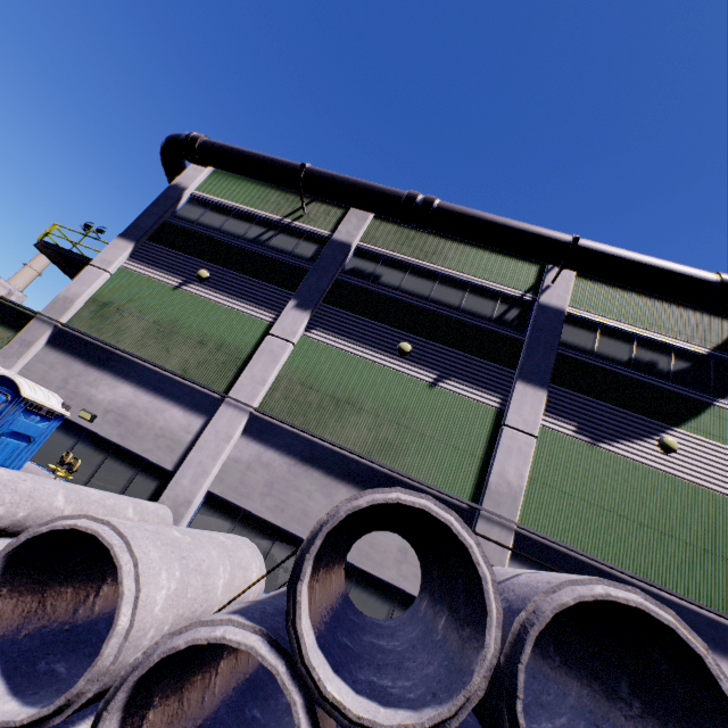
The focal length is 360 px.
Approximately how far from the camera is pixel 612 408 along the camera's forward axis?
432 inches

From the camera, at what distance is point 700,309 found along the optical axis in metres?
11.5

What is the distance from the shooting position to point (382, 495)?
3.94 metres

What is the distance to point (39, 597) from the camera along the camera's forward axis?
196 inches

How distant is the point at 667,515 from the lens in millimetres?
9586

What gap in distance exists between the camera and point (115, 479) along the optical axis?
10.5m

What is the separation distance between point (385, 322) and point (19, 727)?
11.1m

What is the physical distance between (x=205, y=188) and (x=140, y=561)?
636 inches

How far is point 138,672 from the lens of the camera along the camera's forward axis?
128 inches

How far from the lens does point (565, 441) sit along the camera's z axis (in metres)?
10.5

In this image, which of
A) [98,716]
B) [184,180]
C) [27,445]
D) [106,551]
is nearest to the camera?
[98,716]

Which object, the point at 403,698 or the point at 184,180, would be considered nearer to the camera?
the point at 403,698

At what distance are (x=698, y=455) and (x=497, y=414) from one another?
5569mm

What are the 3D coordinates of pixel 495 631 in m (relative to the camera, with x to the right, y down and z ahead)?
(1.23, 2.50, 3.40)

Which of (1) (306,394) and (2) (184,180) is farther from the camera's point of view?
(2) (184,180)

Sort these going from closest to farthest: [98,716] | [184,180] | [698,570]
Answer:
[98,716]
[698,570]
[184,180]

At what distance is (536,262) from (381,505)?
12.7 meters

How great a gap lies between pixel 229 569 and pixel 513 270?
1282cm

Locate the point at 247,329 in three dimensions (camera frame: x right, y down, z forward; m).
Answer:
(-4.05, -1.20, 12.63)

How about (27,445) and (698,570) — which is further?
(27,445)

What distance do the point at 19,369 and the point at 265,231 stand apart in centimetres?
973

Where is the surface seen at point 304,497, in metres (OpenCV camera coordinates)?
(-1.65, 3.68, 10.03)

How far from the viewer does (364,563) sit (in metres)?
9.26
